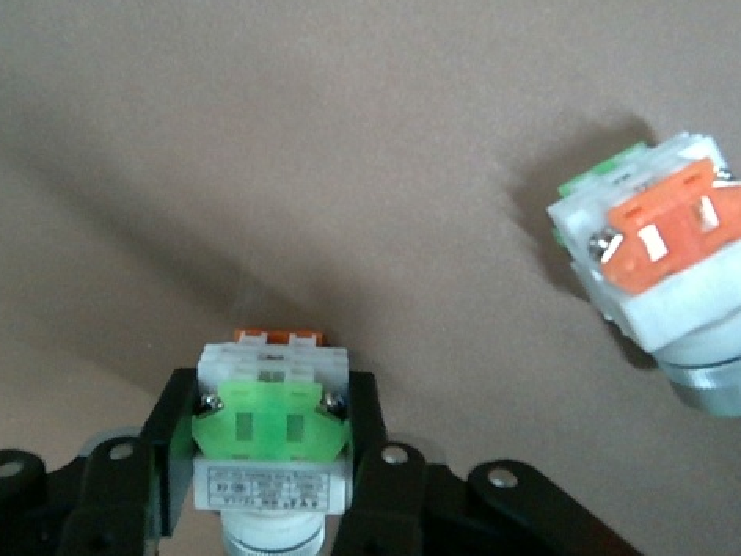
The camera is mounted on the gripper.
The real width of the green block at (266,420) is roughly 0.7 inches.
Tip to tip, the green block at (266,420) measures about 1.4 inches.
The distance between the lens and the green block at (266,420) is 5.5 inches.
